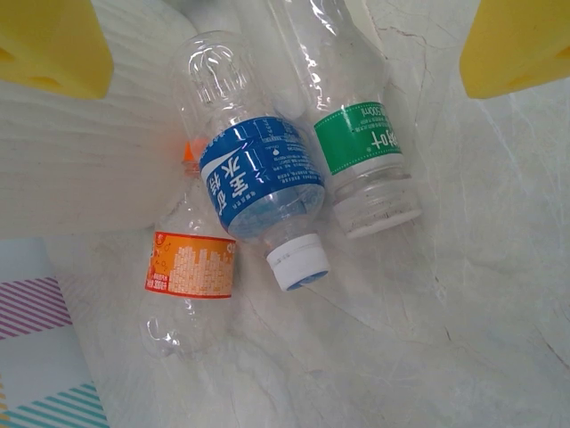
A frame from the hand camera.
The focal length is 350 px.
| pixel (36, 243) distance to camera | 0.537 m |
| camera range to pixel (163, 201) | 0.299 m |
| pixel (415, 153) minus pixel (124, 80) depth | -0.043 m |
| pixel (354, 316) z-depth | 0.205 m |
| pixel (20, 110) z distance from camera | 0.188 m |
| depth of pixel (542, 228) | 0.150 m |
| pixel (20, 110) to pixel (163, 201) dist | 0.126 m |
